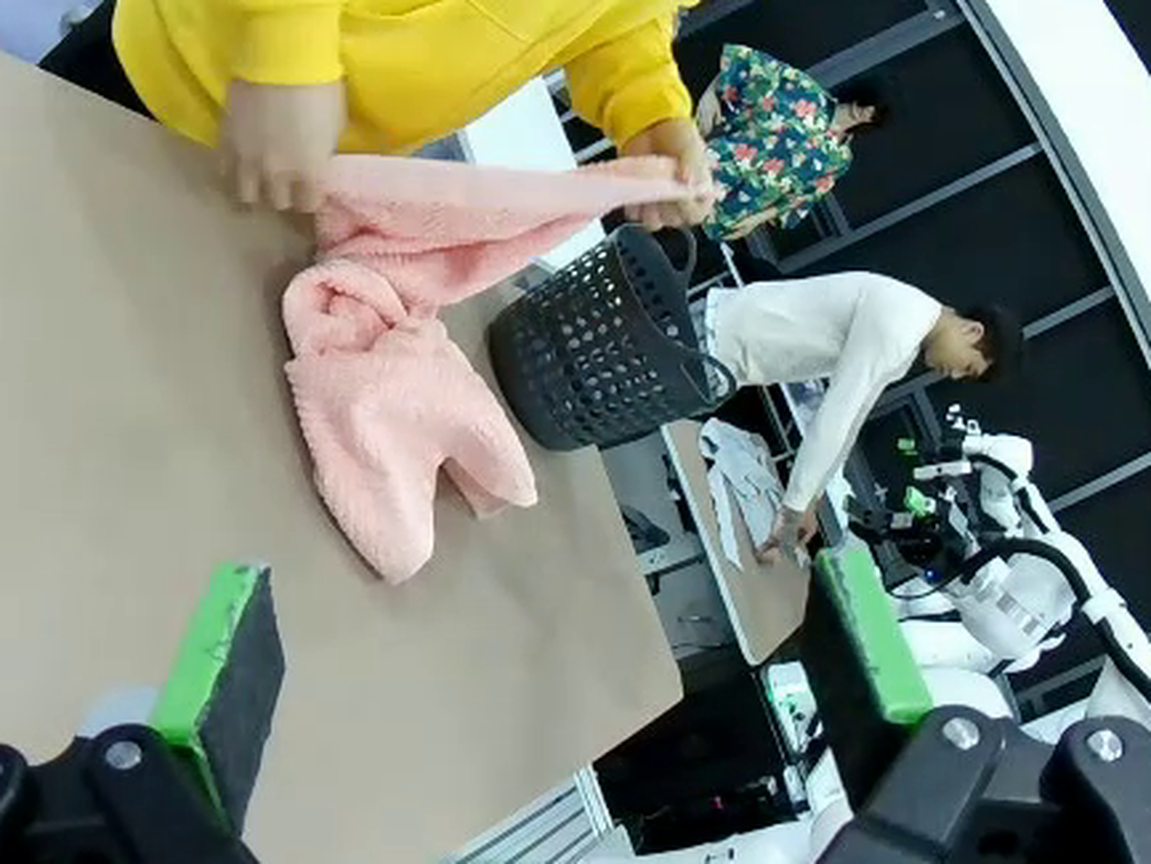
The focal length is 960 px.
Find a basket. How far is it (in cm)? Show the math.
Position in the image: (599, 362)
Edges: (577, 258), (637, 437)
Span in pixels = sqrt((637 - 577)^2 + (437 - 258)^2) = 189 px
Real span ≈ 22.0 cm
Distance = focal length * real span / span in pixels = 960 * 22.0 / 189 = 111.7 cm
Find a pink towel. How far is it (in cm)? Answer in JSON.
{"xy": [410, 232], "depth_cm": 79.7}
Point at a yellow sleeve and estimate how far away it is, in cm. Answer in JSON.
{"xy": [623, 83], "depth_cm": 103.6}
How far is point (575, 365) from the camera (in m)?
1.07
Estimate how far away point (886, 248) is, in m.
4.85
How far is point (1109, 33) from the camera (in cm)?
423.7
